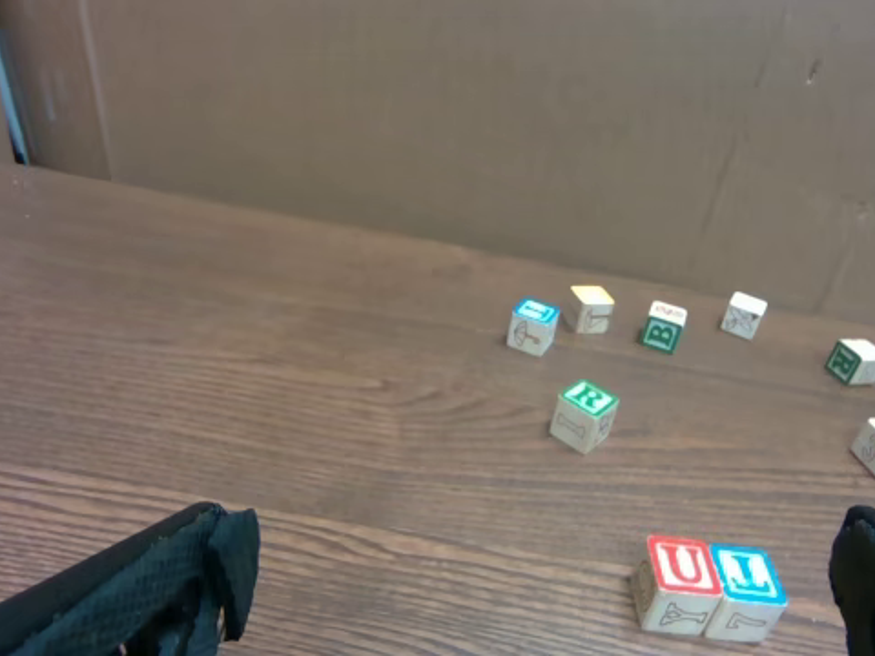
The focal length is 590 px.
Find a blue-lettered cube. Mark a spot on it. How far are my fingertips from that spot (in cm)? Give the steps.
Where the fingertips would meet: pixel (515, 540), depth ≈ 9.5 cm
Blue-lettered cube: pixel (533, 316), depth ≈ 45.0 cm
Forward = object depth − fingertip depth = 45.0 − 9.5 = 35.5 cm
Right of the fingertips ≈ 1.0 cm
Down from the fingertips ≈ -4.5 cm
Distance = √(forward² + right² + down²) = √(35.5² + 1.0² + (-4.5)²) = 35.8 cm
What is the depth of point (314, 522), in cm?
29.4
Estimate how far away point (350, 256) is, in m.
0.555
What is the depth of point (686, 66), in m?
0.522
